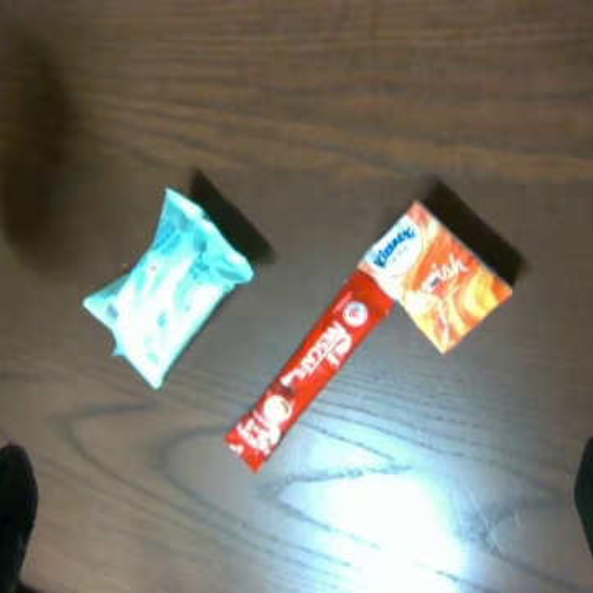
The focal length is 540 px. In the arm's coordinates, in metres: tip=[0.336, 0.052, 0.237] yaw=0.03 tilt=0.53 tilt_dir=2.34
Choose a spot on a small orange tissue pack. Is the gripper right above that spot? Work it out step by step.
Small orange tissue pack: at (427, 270)
Spot straight below the gripper: (441, 341)
Gap right in the image ≈ -0.009 m
Gap up in the image ≈ 0.039 m
Image right, in the arm's axes = (cos(yaw), sin(yaw)) = (cos(0.03), sin(0.03)) = (1.000, 0.030)
Image up, in the arm's axes = (-sin(yaw), cos(yaw)) = (-0.030, 1.000)
Move = gap right × image right + gap up × image up = -0.009 × (1.000, 0.030) + 0.039 × (-0.030, 1.000) = (-0.010, 0.039) m
Target = tip + move = (0.336, 0.052) + (-0.010, 0.039) = (0.326, 0.091) m
Length of the move = √((-0.010)² + 0.039²) = 0.040 m
Lined up (within 0.02 m)? 0.040 ≥ 0.02, so no
